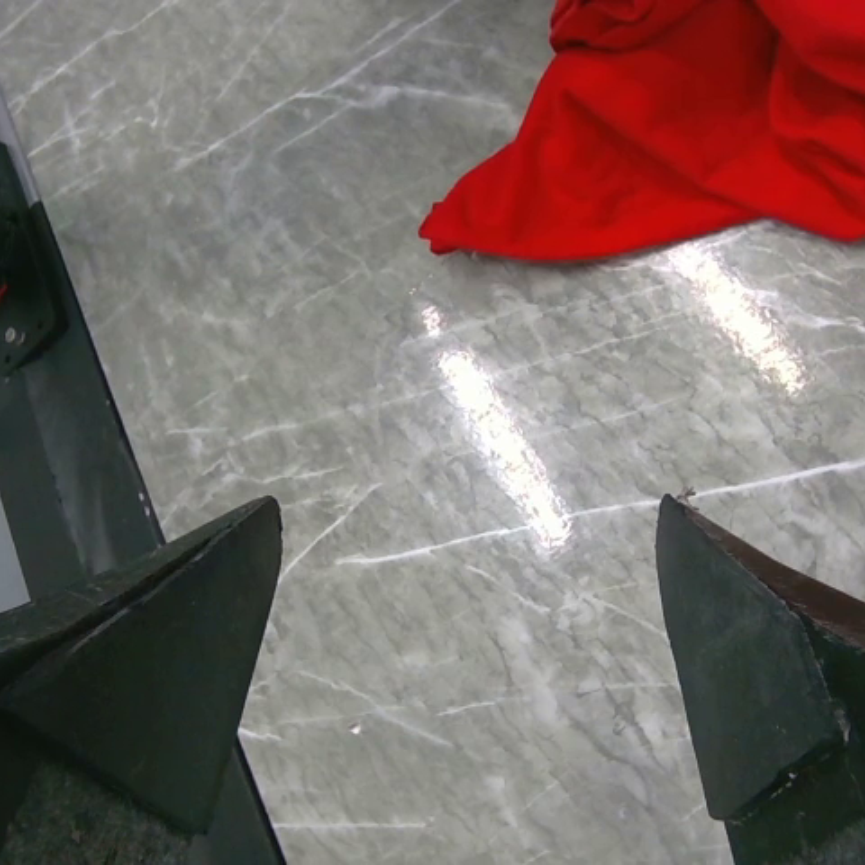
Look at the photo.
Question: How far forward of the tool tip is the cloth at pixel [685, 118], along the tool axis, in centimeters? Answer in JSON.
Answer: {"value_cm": 20.5}

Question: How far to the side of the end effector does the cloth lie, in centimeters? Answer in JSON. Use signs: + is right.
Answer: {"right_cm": 8.5}

